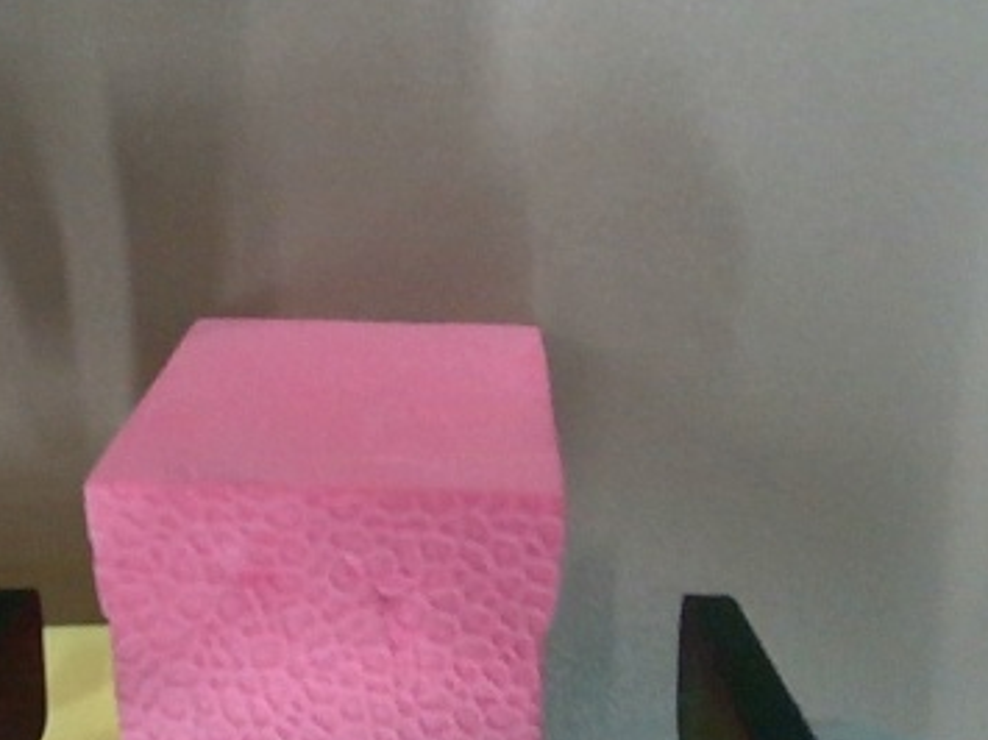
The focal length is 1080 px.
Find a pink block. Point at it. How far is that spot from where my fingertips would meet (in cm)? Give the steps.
Where the fingertips would meet: at (361, 655), depth ≈ 16.4 cm
Pink block: at (321, 599), depth ≈ 13.1 cm
Forward = object depth - fingertip depth = 13.1 - 16.4 = -3.3 cm
Right of the fingertips ≈ -0.3 cm
Down from the fingertips ≈ -2.0 cm
Straight-line distance = √(forward² + right² + down²) = √((-3.3)² + (-0.3)² + (-2.0)²) = 3.9 cm
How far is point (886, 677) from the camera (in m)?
0.202
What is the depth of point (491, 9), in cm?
17.1
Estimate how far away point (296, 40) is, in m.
0.173
